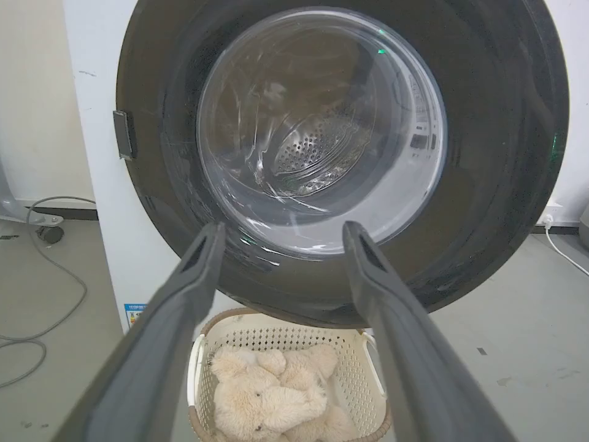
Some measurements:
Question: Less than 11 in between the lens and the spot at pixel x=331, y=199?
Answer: no

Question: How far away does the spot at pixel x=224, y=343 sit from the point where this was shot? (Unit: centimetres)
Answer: It's 56.4 cm away.

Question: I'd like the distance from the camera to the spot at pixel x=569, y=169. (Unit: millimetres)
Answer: Around 1144 mm.

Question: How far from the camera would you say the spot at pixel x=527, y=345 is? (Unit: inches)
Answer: Depth: 30.7 in.

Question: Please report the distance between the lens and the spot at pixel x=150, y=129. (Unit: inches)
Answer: Around 14.9 in.

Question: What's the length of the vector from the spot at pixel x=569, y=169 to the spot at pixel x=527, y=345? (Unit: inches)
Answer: That's roughly 31.4 in.

